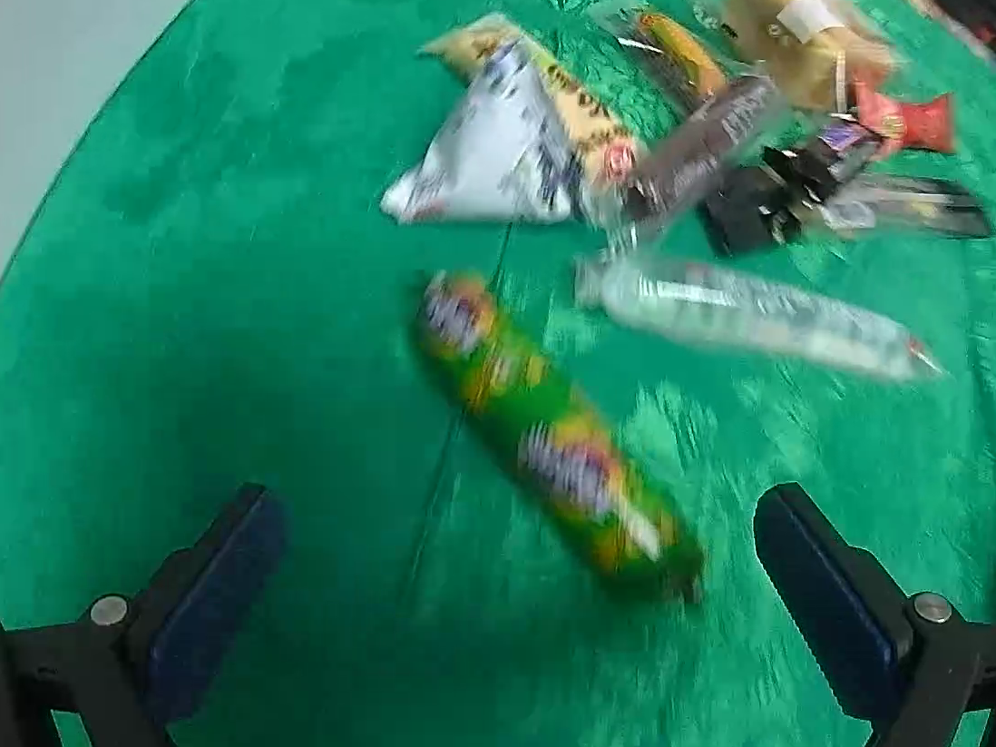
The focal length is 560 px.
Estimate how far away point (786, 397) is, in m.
0.165
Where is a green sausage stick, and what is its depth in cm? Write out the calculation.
Position in the image: (558, 439)
Endpoints: (515, 479), (595, 410)
Span in pixels = √((595 - 515)² + (479 - 410)²) = 106 px
True span ≈ 2.5 cm
Depth = focal length · true span / span in pixels = 560 · 2.5 / 106 = 13.2 cm
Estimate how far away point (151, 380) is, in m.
0.127
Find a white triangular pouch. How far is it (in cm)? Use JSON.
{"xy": [485, 149], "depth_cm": 15.0}
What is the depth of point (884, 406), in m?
0.173
